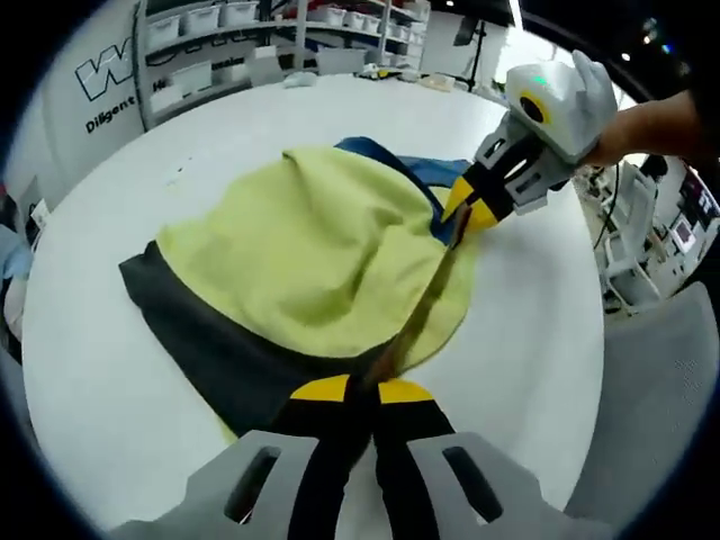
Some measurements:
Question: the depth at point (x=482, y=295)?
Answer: about 17.5 centimetres

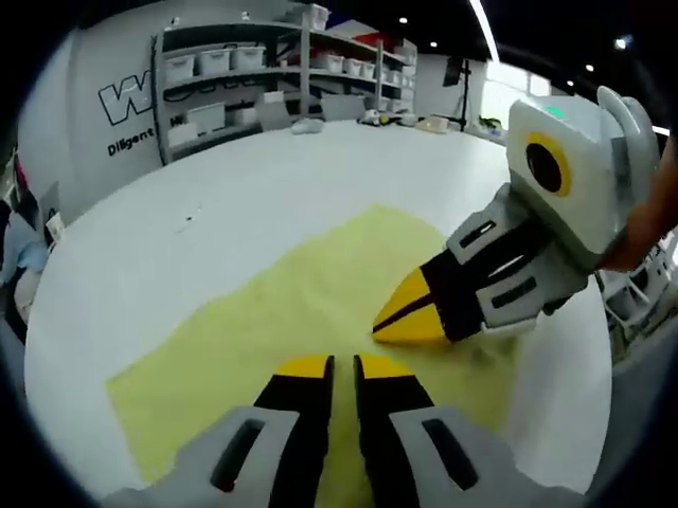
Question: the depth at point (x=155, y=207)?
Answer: about 31.6 centimetres

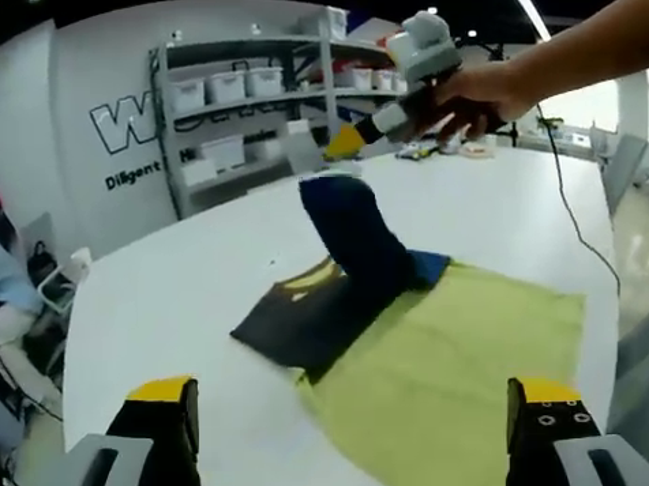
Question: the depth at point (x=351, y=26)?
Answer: about 324.2 centimetres

